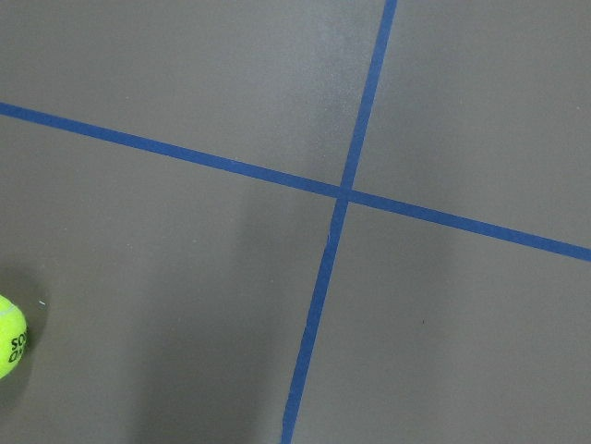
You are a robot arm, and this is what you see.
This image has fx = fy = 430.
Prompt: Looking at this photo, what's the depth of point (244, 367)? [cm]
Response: 32.6 cm.

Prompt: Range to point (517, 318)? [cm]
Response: 33.6 cm.

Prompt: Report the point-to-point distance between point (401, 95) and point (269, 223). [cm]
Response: 15.8 cm.

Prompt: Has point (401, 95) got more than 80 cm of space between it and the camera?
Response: No.

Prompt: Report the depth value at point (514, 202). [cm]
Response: 35.1 cm.

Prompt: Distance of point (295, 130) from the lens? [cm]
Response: 35.9 cm.

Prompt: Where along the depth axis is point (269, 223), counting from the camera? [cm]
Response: 34.5 cm.

